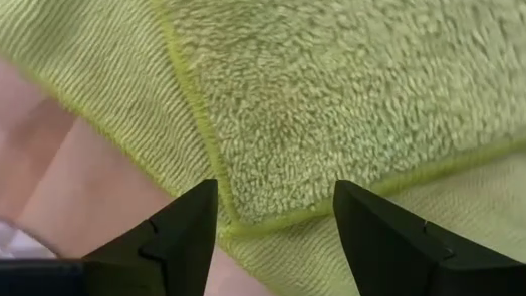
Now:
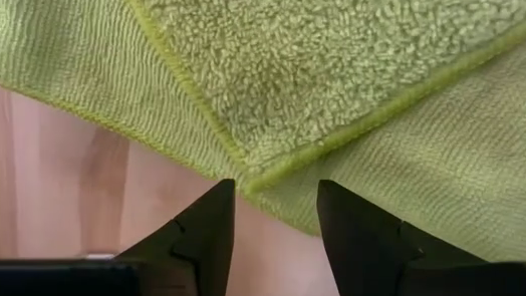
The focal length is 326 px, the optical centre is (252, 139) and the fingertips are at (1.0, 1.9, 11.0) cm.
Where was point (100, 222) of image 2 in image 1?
[10, 187]
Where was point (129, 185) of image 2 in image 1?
[57, 161]
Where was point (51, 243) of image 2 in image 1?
out of view
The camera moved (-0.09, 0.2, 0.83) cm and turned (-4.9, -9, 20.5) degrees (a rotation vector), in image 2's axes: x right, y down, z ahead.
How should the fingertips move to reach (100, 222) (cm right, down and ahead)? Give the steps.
In image 1: (10, 187)
Lens distortion: small
With the camera's turn undone = (10, 187) rotated by (4.9, 9, -20.5) degrees = (107, 221)
Parallax in x = 107 − 100 = 7 px, too small to triangulate
Depth ≈ 15.2 cm
Right of the camera = (x − centre x) × depth ÷ focal length = (100 − 252) × 15.2 ÷ 326 = -7.1 cm
Down from the camera = (y − centre y) × depth ÷ focal length = (222 − 139) × 15.2 ÷ 326 = 3.9 cm
From the fingertips = (right, down, depth) − fingertips = (-7.1, 3.9, 15.2) − (1.0, 1.9, 11.0) = (-8.1, 2.0, 4.2) cm
Between the fingers? no
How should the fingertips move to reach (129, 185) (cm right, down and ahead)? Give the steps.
In image 1: (57, 161)
Lens distortion: small
With the camera's turn undone = (57, 161) rotated by (4.9, 9, -20.5) degrees = (135, 186)
Parallax in x = 135 − 129 = 6 px, too small to triangulate
Depth ≈ 14.1 cm
Right of the camera = (x − centre x) × depth ÷ focal length = (129 − 252) × 14.1 ÷ 326 = -5.3 cm
Down from the camera = (y − centre y) × depth ÷ focal length = (185 − 139) × 14.1 ÷ 326 = 2.0 cm
From the fingertips = (right, down, depth) − fingertips = (-5.3, 2.0, 14.1) − (1.0, 1.9, 11.0) = (-6.3, 0.1, 3.1) cm
Between the fingers? no
